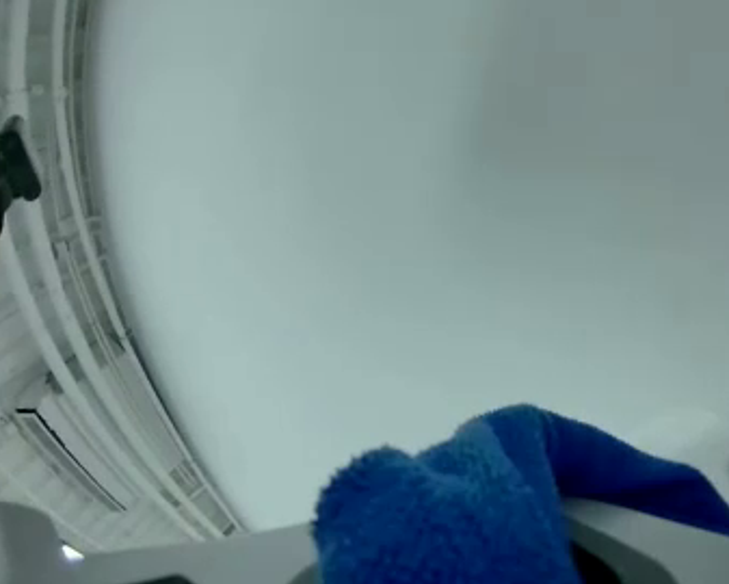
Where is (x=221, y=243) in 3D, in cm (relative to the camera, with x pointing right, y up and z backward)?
(-36.9, 12.6, -87.9)

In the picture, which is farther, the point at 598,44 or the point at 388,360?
the point at 388,360

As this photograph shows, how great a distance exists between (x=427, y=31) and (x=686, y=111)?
33.2 cm

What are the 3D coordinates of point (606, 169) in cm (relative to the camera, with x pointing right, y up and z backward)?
(26.0, 15.1, -29.3)

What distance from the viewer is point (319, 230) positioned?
2.064ft

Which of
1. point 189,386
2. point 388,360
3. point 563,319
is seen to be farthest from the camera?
point 189,386

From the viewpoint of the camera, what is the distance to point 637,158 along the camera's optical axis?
0.874 ft

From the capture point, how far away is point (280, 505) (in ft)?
5.942

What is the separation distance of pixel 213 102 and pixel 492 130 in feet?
2.086

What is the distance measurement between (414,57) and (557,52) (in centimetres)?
18.7

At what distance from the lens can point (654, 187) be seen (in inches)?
10.30

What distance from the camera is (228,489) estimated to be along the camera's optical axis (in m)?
2.690

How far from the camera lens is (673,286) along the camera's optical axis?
0.891ft

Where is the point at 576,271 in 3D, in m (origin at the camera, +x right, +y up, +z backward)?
(0.262, 0.033, -0.353)

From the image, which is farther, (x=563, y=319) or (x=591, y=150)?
(x=563, y=319)

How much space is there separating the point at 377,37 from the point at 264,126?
28.4 centimetres

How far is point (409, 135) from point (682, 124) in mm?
344

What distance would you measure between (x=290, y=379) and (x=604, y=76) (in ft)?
3.123

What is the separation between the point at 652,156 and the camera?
10.00 inches

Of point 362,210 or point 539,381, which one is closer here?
point 539,381

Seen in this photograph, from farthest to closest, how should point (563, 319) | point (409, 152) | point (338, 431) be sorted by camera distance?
point (338, 431), point (409, 152), point (563, 319)

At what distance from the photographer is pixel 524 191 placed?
0.368 m

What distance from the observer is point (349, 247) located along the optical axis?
1.958 feet
